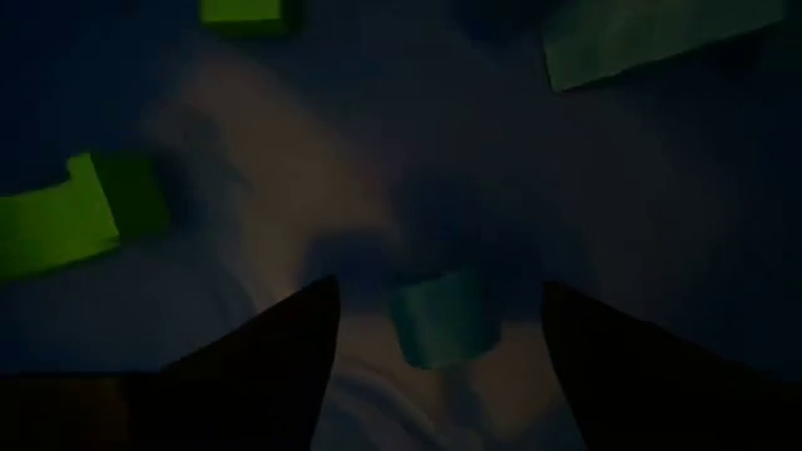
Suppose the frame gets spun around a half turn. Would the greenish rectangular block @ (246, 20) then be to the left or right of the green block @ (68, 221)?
left
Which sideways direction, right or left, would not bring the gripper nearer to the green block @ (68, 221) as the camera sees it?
right
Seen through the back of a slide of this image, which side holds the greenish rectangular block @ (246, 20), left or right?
right
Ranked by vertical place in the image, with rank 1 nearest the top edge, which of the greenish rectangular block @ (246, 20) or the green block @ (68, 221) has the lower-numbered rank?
the greenish rectangular block
